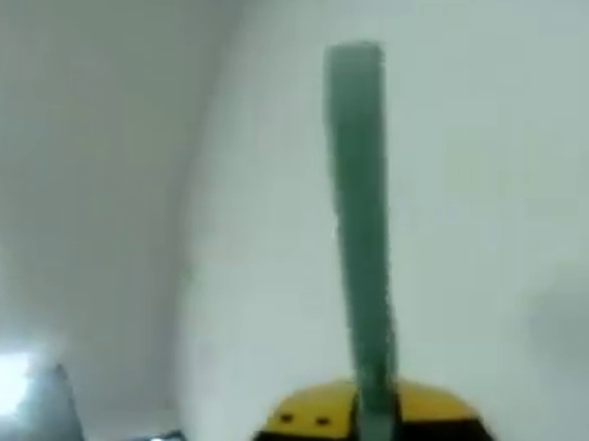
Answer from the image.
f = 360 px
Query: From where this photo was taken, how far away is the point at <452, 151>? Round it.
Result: 56 centimetres
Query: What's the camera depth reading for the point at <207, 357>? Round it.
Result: 158 centimetres
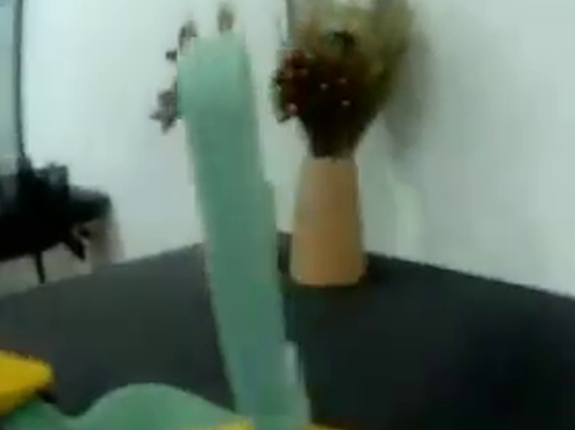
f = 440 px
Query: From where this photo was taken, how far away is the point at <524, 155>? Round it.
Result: 42 centimetres
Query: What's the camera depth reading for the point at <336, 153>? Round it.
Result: 46 centimetres
